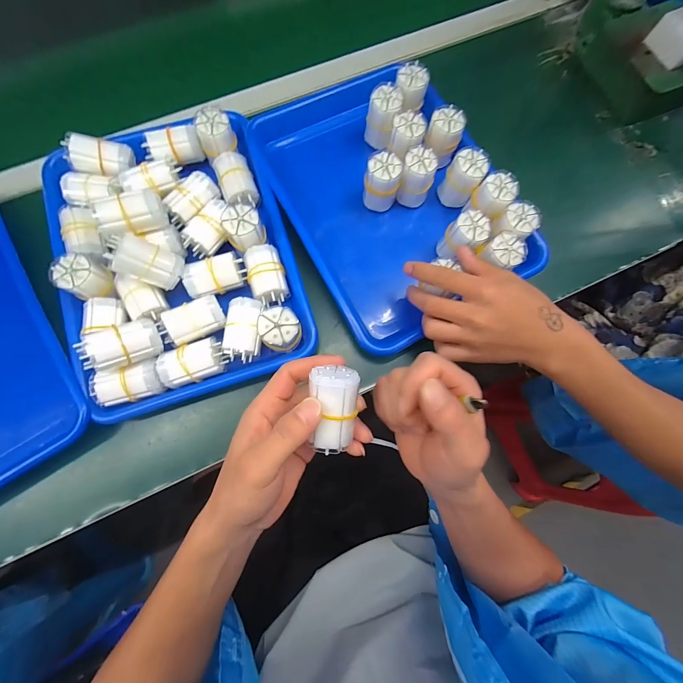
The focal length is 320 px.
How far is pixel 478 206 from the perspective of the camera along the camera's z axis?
1.174 feet

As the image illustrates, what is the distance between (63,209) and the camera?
0.348 m

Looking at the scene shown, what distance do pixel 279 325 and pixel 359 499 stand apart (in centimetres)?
30.9

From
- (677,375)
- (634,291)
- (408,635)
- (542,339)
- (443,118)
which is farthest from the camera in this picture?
(634,291)

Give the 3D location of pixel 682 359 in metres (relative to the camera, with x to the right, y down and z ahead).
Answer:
(0.470, 0.025, 0.436)

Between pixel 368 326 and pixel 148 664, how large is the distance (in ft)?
1.125

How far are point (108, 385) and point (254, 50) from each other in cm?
76.9

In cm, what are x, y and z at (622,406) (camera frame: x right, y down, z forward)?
(25.6, 6.0, 28.8)

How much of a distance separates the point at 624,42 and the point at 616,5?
6.4cm

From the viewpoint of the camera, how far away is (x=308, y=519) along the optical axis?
1.499ft

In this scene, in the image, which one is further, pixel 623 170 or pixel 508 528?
pixel 623 170

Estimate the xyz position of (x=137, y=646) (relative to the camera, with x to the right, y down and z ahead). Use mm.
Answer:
(-157, 235, 244)

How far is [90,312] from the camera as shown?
323mm

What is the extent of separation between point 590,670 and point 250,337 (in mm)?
374

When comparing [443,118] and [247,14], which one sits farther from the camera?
[247,14]

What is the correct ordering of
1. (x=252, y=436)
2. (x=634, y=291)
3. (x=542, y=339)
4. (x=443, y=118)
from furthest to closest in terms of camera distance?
(x=634, y=291) → (x=443, y=118) → (x=542, y=339) → (x=252, y=436)

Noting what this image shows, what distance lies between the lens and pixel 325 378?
230 mm

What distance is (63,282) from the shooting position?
30.6 cm

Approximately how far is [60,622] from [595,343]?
44.28 inches

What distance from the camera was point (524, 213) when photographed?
334 mm

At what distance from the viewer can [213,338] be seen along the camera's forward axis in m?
0.333

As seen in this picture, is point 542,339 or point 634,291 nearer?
point 542,339

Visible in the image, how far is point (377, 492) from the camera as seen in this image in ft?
1.525
